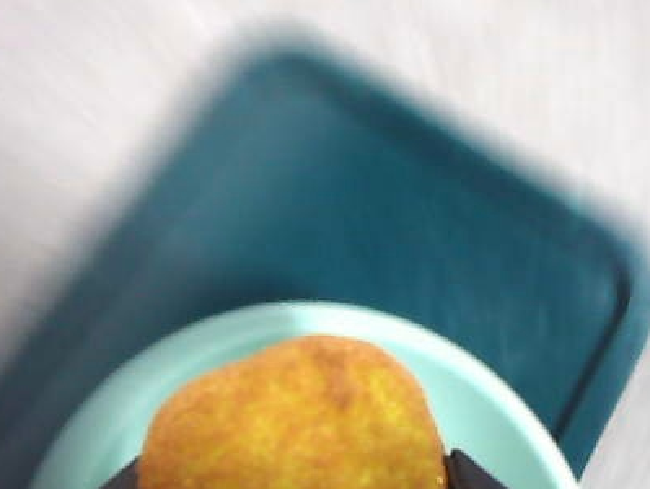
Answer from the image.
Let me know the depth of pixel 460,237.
Roughly 23.8 cm.
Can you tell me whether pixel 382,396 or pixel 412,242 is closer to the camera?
Pixel 382,396.
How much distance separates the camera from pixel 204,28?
Roughly 26.3 cm.
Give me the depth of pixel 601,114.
Roughly 26.4 cm.
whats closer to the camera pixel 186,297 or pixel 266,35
Pixel 186,297.
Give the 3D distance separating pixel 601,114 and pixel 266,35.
Roughly 11.9 cm.
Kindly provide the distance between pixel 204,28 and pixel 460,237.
Roughly 11.4 cm.
